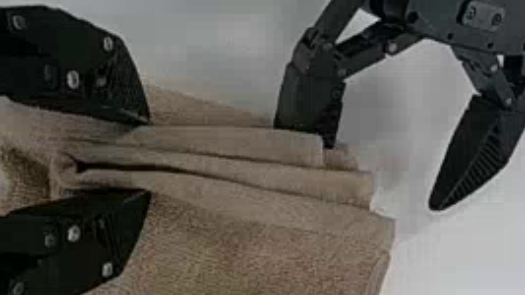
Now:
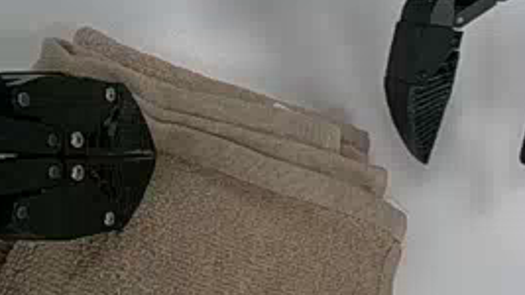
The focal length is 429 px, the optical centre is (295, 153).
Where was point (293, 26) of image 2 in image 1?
[271, 24]
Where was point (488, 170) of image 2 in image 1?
hidden
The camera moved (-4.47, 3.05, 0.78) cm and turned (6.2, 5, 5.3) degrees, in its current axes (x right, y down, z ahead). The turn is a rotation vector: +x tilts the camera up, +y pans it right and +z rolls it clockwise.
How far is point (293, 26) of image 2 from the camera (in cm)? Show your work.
In image 1: (271, 24)
Lens distortion: small
Without the rotation = (271, 24) rotated by (-6.2, -5, -5.3) degrees = (225, 77)
Disparity in x = 225 - 293 = -68 px
Pixels from centre = 225 - 295 = -70 px
Depth = (focal length · move right - pixels from centre · move ahead) / disparity = (429 · (-4.47) - (-70) · 0.78) / (-68) = (-1917.63 - (-54.6)) / (-68) = -1863.03 / (-68) = 27.4 cm
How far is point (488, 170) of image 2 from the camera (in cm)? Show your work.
In image 1: hidden, so can't triangulate
Depth ≈ 32.4 cm
